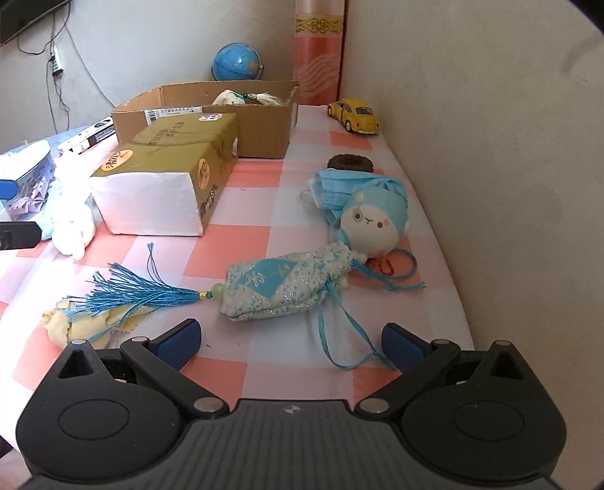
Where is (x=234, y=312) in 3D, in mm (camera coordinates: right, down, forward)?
(-30, 28, 142)

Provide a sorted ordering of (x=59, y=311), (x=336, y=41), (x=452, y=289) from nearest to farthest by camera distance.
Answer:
(x=59, y=311)
(x=452, y=289)
(x=336, y=41)

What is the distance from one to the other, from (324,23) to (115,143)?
2.243ft

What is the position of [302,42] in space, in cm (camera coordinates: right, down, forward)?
(2.9, -64.3, 65.4)

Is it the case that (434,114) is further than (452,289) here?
Yes

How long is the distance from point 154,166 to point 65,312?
11.5 centimetres

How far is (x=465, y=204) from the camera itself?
0.183 meters

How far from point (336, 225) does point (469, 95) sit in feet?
0.516

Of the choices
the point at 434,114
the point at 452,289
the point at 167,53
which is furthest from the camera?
the point at 167,53

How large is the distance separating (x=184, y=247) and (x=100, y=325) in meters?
0.089

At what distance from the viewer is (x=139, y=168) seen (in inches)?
6.73

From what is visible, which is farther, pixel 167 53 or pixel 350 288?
pixel 167 53

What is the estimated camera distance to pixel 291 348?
147 millimetres

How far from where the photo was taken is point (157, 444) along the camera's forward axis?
0.126 ft

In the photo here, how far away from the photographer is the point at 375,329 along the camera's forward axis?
0.511 ft

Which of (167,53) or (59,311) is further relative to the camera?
(167,53)

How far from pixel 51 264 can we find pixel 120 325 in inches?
4.80

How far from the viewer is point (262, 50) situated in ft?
3.238

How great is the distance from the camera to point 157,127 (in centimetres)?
22.7

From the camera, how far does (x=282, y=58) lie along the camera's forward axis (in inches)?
40.05

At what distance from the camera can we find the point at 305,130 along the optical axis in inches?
14.59

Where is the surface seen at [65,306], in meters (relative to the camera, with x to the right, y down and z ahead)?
(-0.134, 0.028, 0.124)

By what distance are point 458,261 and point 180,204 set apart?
21.0 centimetres
